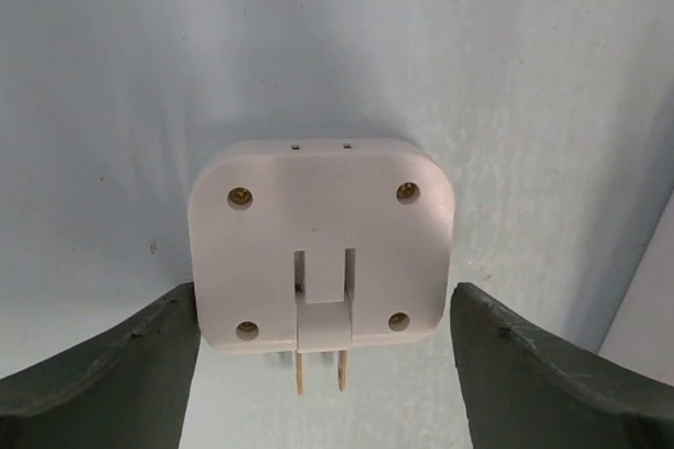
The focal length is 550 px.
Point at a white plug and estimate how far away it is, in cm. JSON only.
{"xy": [320, 215], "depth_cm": 12.9}
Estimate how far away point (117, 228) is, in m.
0.142
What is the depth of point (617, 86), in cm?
14.4
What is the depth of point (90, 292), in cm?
14.8
